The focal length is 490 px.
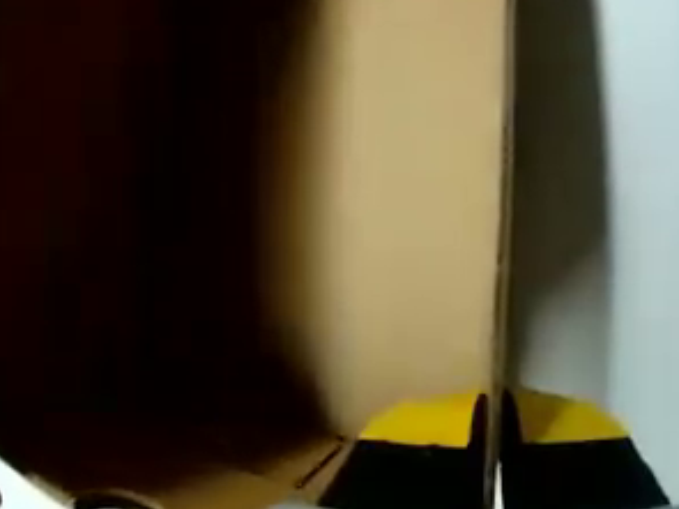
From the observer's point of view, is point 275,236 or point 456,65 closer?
point 456,65

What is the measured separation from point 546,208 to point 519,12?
0.074 metres

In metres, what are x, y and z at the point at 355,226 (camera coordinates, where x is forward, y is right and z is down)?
(0.161, 0.005, -0.009)

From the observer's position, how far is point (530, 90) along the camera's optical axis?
0.150 metres

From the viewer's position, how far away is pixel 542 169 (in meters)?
0.149

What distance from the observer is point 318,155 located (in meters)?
0.167

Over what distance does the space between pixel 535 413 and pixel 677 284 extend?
85 mm

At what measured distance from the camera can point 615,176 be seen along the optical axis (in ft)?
0.457

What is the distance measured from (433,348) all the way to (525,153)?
7.2cm

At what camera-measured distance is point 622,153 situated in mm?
138

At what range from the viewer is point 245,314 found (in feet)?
0.579

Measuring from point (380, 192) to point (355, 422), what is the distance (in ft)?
0.255

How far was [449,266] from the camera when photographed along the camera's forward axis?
0.149 metres

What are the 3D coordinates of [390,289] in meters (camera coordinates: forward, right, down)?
(0.156, 0.016, 0.011)

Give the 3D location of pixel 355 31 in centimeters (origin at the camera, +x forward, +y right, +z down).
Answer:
(16.3, 0.3, -7.9)

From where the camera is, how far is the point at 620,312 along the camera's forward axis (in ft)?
0.454

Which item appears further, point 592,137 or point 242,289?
point 242,289

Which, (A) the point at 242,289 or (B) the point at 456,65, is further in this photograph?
(A) the point at 242,289

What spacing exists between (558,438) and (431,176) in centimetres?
9.5

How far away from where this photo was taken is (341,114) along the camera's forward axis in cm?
16.4

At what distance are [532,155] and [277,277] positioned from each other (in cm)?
9.8
